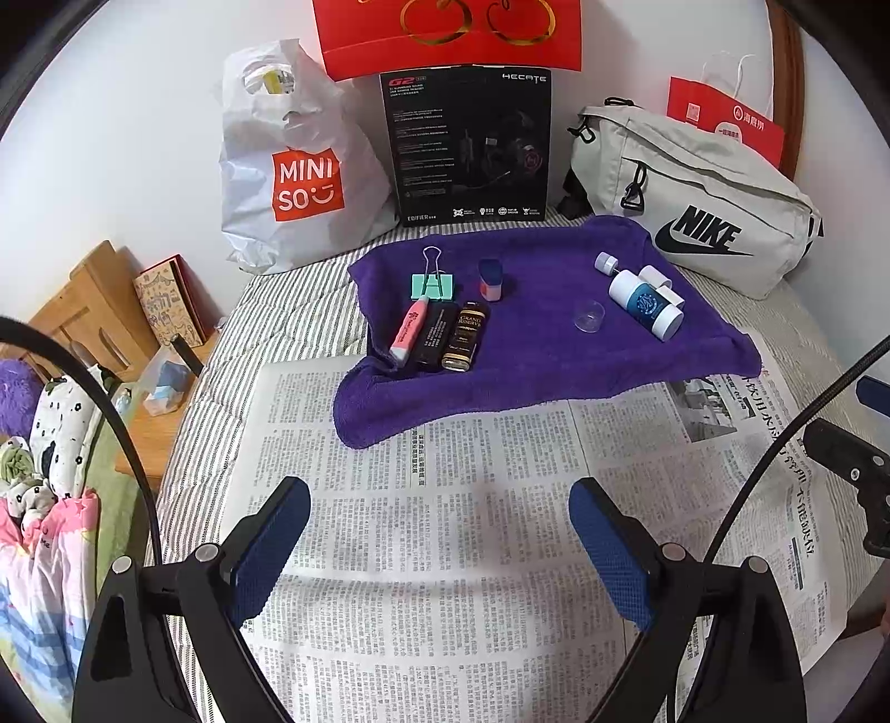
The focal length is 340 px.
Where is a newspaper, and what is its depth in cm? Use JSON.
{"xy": [445, 556], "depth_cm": 18.9}
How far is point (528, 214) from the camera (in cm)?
43.6
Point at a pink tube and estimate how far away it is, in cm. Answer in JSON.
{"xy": [409, 333], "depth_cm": 29.1}
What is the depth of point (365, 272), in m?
0.331
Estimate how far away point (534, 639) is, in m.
0.148
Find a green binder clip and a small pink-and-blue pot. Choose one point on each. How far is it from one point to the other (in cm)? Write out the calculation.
Green binder clip: pixel (433, 284), depth ≈ 32.8 cm
Small pink-and-blue pot: pixel (491, 281), depth ≈ 30.4 cm
Gap across the image ≈ 5.5 cm
Depth gap = 32.8 - 30.4 = 2.4 cm
Straight-line distance = √(gap across the image² + depth gap²) = √(5.5² + 2.4²) = 6.0 cm
